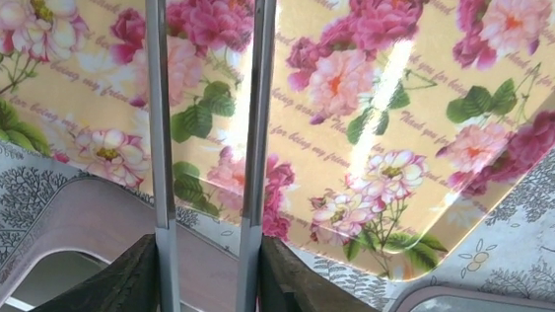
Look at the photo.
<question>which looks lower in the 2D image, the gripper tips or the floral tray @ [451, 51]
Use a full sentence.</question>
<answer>In the 2D image, the gripper tips appear lower than the floral tray @ [451, 51].</answer>
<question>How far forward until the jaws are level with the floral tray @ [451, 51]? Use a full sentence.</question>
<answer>The forward offset of the floral tray @ [451, 51] from the gripper's fingertips along the tool axis is 94 millimeters.</answer>
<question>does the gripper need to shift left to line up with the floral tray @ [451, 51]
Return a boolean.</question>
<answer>False</answer>
